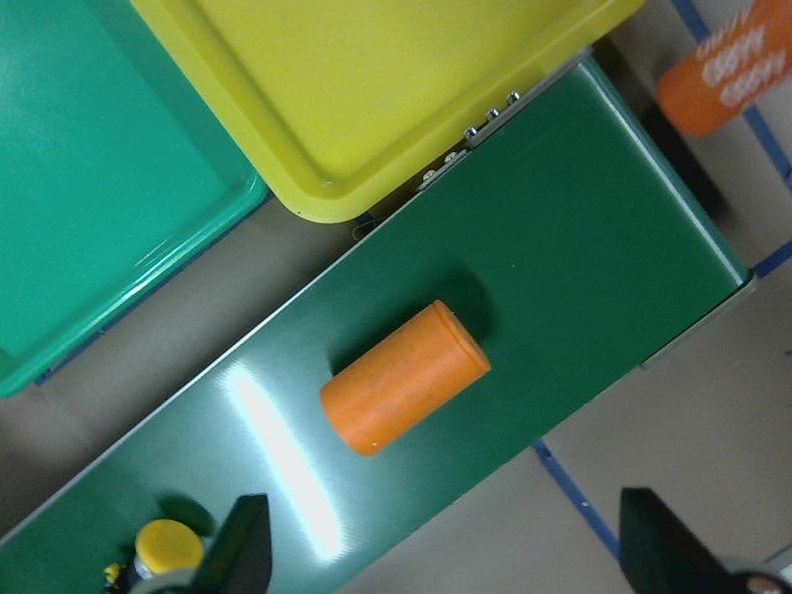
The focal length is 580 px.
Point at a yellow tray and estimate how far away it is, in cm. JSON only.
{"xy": [342, 95], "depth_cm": 36.1}
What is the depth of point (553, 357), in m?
0.321
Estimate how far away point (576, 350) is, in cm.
32.0
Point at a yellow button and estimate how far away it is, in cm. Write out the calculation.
Position in the image: (166, 545)
Endpoints: (164, 520), (172, 570)
Span in pixels = √((172 − 164)² + (570 − 520)²) = 51 px
Actual span ≈ 2.8 cm
Distance = focal length × actual span / span in pixels = 580 × 2.8 / 51 = 31.8 cm
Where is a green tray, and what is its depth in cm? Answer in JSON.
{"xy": [121, 176], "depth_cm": 36.9}
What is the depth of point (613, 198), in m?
0.306
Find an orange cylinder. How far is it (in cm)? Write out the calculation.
Position in the image: (430, 359)
Endpoints: (335, 430), (467, 331)
Span in pixels = √((467 − 335)² + (430 − 331)²) = 165 px
Actual span ≈ 8.6 cm
Distance = focal length × actual span / span in pixels = 580 × 8.6 / 165 = 30.2 cm
